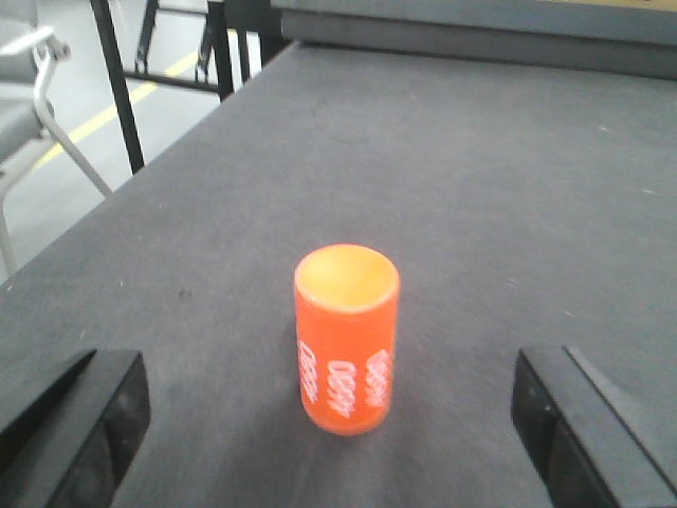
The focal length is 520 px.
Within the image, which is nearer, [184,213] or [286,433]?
[286,433]

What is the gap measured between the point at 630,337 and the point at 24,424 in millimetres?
308

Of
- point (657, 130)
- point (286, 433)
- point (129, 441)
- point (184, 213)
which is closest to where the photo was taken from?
point (129, 441)

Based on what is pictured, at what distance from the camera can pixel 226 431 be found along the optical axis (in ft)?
0.805

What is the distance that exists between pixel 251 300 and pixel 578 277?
0.682 ft

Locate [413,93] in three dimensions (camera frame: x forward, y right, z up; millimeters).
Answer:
(574, 90, 153)

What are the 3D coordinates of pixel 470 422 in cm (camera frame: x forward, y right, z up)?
(25.3, 6.7, -9.0)

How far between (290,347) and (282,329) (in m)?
0.014

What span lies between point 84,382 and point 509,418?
0.702ft

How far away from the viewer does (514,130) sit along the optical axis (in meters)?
0.509

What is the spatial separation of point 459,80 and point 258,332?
0.428 meters

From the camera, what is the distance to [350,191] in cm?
41.8

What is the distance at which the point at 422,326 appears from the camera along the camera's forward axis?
302 millimetres

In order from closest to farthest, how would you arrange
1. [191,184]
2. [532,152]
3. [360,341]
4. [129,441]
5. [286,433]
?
[129,441]
[360,341]
[286,433]
[191,184]
[532,152]

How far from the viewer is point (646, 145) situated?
1.605 ft

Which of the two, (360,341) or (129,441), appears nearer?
(129,441)

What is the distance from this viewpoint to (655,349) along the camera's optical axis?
11.52 inches

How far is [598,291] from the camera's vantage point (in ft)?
1.084

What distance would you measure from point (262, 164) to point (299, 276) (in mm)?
249

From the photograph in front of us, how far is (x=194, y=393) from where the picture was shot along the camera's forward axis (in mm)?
261

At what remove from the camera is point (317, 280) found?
0.692ft

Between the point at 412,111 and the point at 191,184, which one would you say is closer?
the point at 191,184

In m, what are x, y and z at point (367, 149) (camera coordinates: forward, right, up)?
(0.474, 0.034, 0.076)
